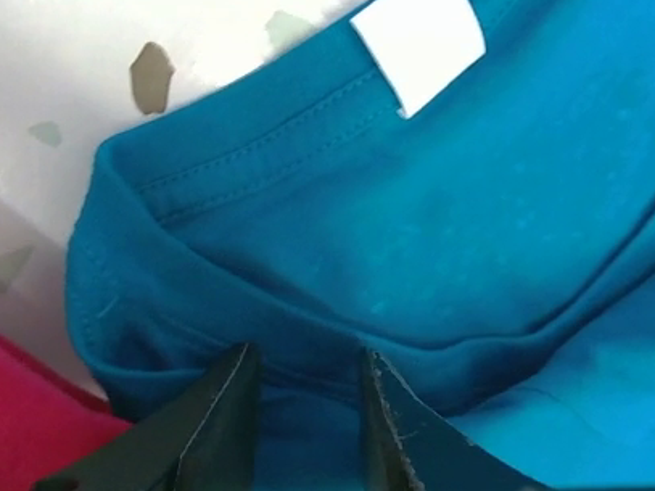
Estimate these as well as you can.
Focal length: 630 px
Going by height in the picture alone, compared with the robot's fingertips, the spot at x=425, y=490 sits lower.
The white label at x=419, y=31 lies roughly 7.8 centimetres from the fingertips.
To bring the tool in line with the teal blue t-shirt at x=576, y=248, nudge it right.
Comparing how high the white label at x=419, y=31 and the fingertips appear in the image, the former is higher.
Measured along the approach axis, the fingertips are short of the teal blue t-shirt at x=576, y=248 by 3.5 centimetres.
